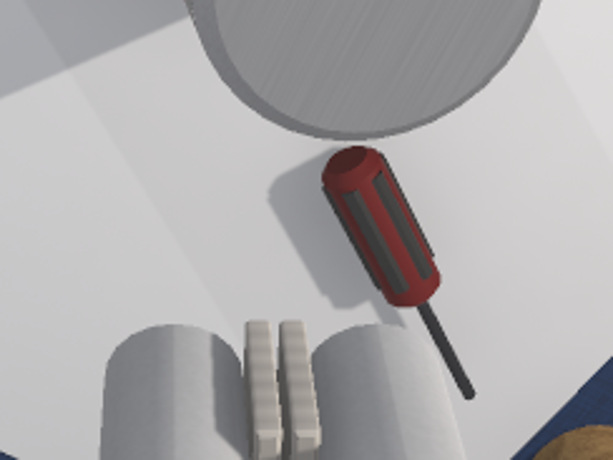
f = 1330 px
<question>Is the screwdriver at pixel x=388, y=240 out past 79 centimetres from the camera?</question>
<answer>no</answer>
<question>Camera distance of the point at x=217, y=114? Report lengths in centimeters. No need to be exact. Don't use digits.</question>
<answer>thirty-nine centimetres</answer>
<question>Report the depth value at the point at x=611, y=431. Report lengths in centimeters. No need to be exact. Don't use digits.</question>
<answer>forty-nine centimetres</answer>
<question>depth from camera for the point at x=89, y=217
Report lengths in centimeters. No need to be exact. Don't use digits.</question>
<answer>forty centimetres</answer>
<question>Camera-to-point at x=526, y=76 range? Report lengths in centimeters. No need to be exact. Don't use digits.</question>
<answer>forty-one centimetres</answer>
